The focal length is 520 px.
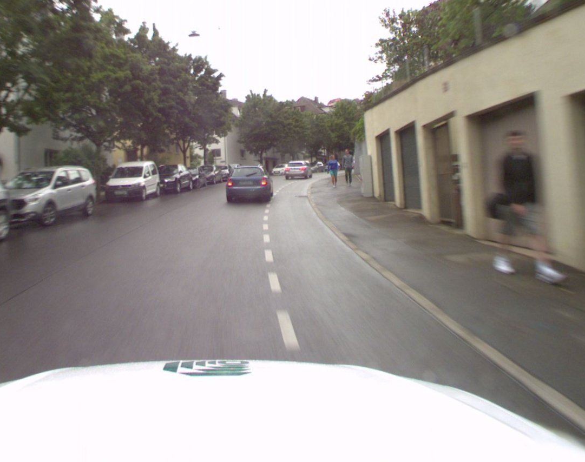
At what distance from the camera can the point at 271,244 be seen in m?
10.1

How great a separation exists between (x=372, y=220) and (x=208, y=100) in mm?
28890

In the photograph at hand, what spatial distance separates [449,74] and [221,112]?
30.5m

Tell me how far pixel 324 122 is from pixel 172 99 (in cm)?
5026

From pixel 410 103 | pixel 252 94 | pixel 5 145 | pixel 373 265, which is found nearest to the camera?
pixel 373 265

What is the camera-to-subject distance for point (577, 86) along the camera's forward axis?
7.06m

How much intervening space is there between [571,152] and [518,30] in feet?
6.70

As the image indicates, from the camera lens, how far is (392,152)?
16.5 meters

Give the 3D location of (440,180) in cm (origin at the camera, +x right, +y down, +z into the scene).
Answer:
(325, -121, 1283)

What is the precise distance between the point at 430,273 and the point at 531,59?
3.35m

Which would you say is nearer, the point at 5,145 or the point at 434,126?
the point at 434,126

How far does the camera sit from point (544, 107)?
7.78 metres

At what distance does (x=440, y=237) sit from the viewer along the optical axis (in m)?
10.3

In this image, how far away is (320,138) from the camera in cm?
7867

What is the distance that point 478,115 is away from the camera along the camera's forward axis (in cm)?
1026

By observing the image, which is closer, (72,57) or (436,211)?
(436,211)

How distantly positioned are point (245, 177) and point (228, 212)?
13.2 feet

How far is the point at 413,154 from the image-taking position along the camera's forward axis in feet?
49.4

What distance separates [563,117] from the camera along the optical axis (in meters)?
7.41

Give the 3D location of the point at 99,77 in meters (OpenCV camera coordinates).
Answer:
(-8.83, -6.84, 22.10)

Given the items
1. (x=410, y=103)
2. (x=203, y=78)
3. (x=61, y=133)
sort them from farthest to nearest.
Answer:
1. (x=203, y=78)
2. (x=61, y=133)
3. (x=410, y=103)

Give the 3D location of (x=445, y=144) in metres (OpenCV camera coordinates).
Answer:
(3.22, -1.92, 12.20)

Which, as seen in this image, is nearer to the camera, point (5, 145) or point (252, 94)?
point (5, 145)
